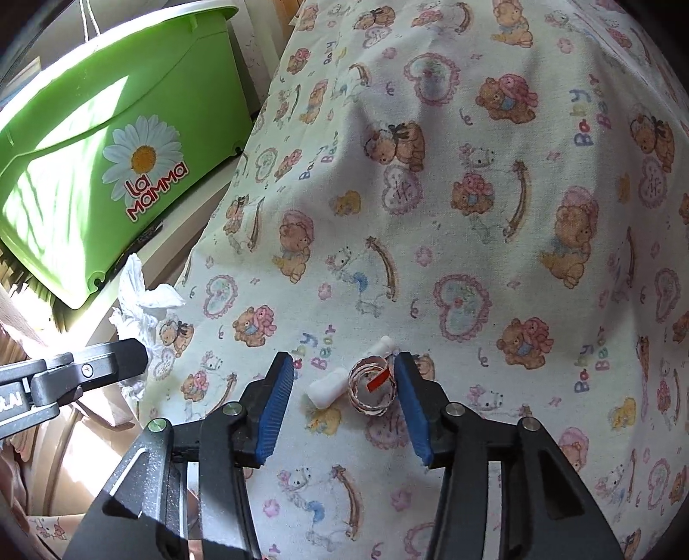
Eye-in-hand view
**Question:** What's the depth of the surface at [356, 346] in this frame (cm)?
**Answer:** about 14.6 centimetres

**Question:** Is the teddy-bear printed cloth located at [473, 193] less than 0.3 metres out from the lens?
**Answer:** yes

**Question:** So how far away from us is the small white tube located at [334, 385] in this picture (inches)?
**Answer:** about 5.1 inches

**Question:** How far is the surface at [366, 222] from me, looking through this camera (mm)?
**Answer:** about 156 millimetres

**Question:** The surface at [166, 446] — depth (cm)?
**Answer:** about 5.4 centimetres

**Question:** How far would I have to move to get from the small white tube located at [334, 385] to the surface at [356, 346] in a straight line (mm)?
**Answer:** about 27 millimetres

